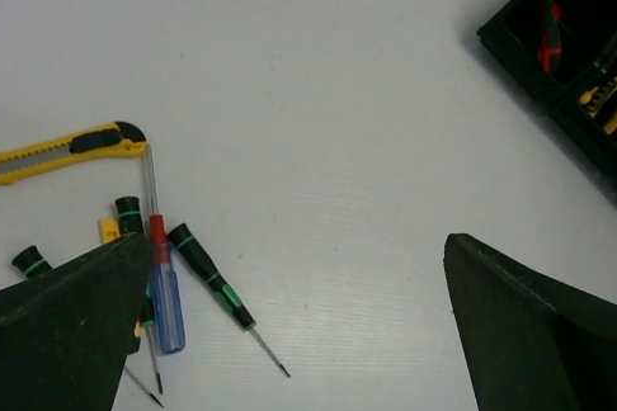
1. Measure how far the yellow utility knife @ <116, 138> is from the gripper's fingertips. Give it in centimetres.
~28.3 cm
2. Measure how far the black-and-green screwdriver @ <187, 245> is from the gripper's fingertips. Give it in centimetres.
~24.6 cm
